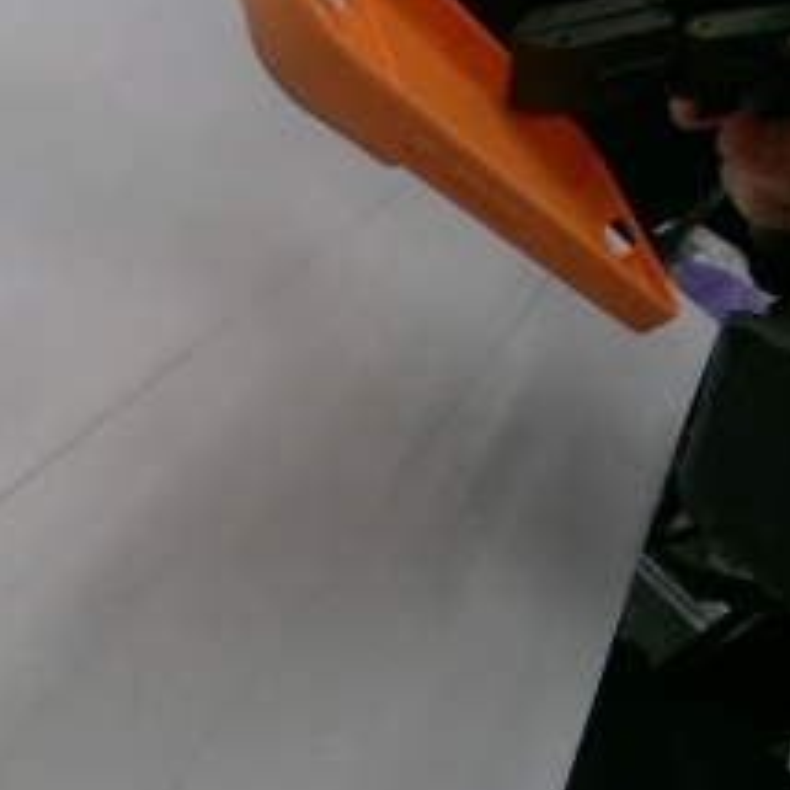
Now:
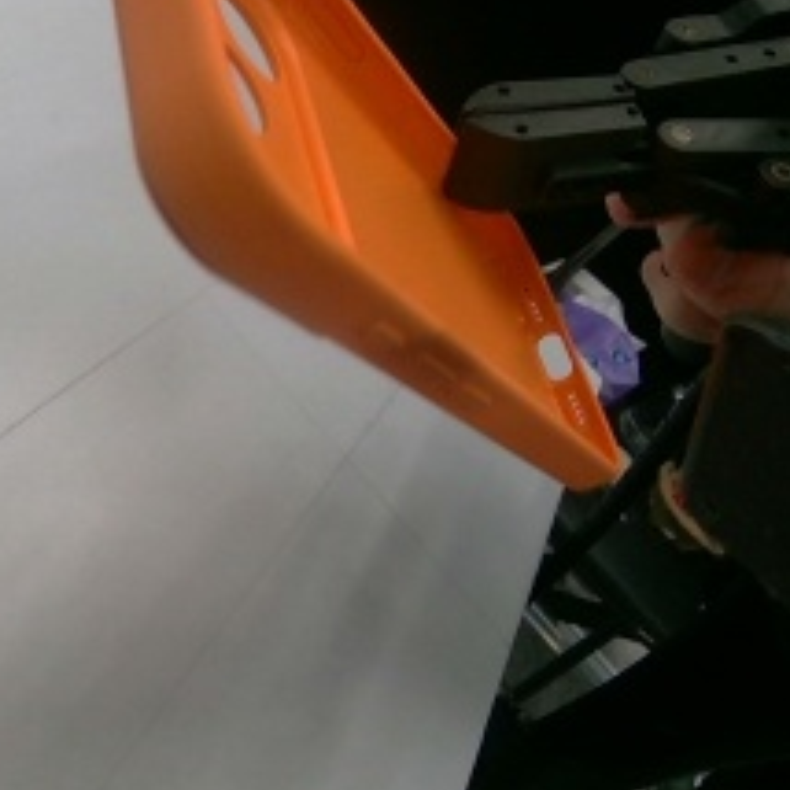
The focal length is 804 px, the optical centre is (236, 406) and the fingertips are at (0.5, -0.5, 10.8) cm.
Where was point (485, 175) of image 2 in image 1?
[539, 84]
